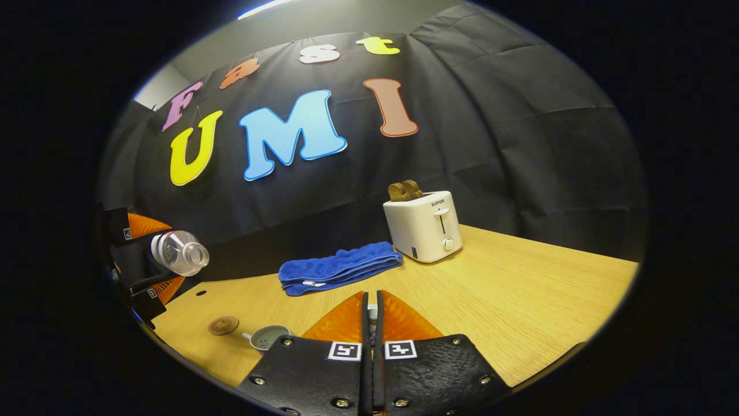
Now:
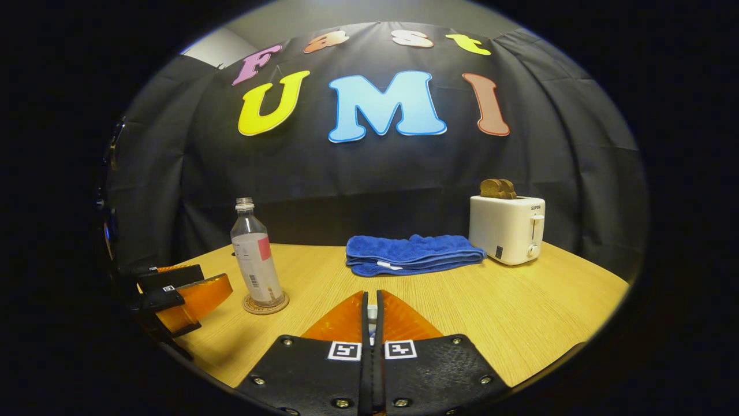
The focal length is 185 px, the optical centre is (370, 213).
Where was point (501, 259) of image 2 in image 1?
[418, 258]
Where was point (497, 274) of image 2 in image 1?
[414, 274]
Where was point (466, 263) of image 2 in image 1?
[385, 268]
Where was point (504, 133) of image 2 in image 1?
[412, 132]
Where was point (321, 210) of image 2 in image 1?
[254, 244]
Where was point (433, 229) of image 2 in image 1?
[357, 241]
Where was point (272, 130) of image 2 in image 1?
[197, 178]
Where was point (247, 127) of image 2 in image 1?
[178, 178]
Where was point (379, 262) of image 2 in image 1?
[304, 282]
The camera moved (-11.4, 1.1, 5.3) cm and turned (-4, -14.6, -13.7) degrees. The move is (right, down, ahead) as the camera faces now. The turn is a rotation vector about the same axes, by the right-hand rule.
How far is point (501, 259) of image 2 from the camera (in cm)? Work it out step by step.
In image 1: (418, 258)
Lens distortion: too large to triangulate
Depth by eye ~ 34.1 cm
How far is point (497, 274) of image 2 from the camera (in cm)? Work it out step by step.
In image 1: (414, 274)
Lens distortion: too large to triangulate
Depth by eye ~ 30.8 cm
